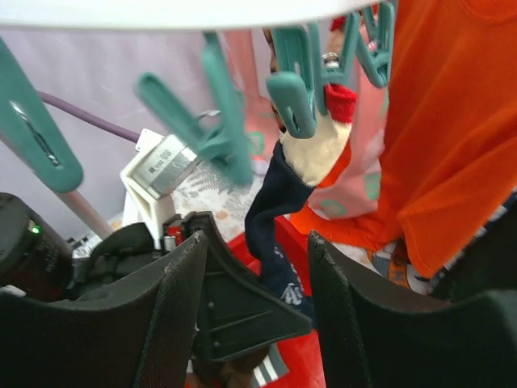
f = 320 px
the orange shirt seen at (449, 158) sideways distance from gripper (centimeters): 19.5 right
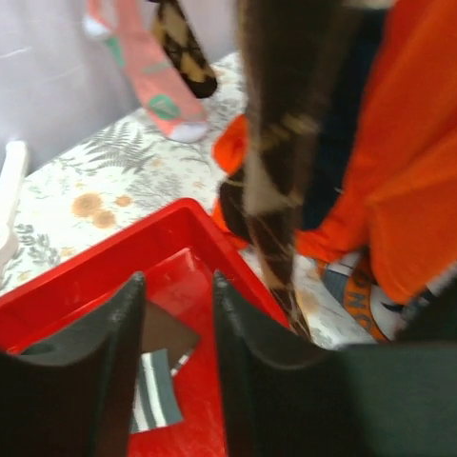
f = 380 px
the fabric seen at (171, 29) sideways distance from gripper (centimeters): 1.2 left
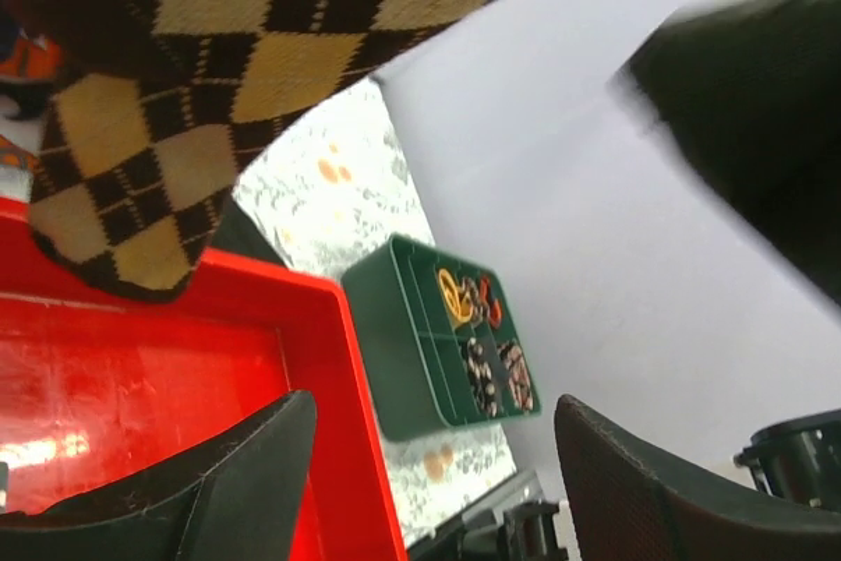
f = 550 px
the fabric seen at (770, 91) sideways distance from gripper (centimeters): 7.2 right
